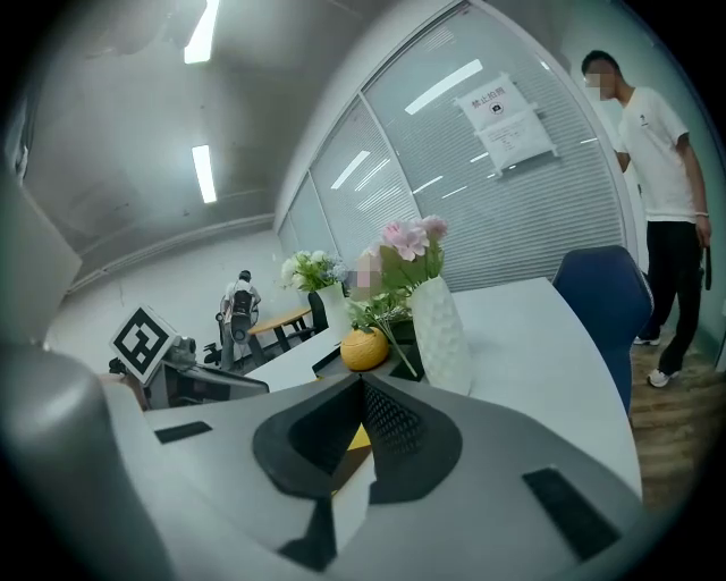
is pixel (403, 377) more distant from the lens than pixel (479, 227)
(yes/no) No
is pixel (242, 355) more distant from the lens than pixel (386, 428)
(yes/no) Yes
is pixel (435, 150) more distant from the lens than pixel (339, 297)
(yes/no) Yes
Quick check: how far is pixel (403, 377) from pixel (386, 428) in inches? Around 8 inches
How far do you reckon pixel (323, 346) is from pixel (479, 227) in inches? Around 40 inches
How much distance separates the camera from pixel (323, 346) in inches? Around 27 inches
